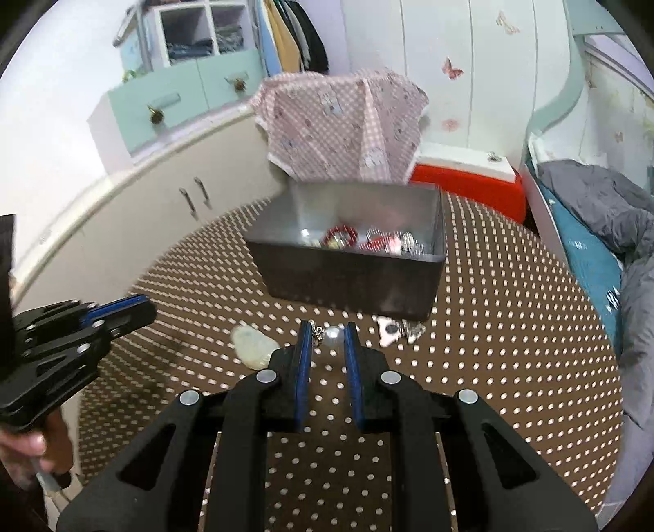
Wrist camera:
Question: Compute the depth of the pearl earring at [332, 336] in camera coordinates. A rough figure will do. Don't use digits.
Answer: Five inches

Question: how much further back is the spot at [319, 77] compared to the spot at [189, 114]
A rough figure will do. Don't use digits.
Answer: Eleven inches

Question: Report the depth value at the spot at [214, 197]. A rough figure will do. Don't use digits.
Answer: Thirty-two inches

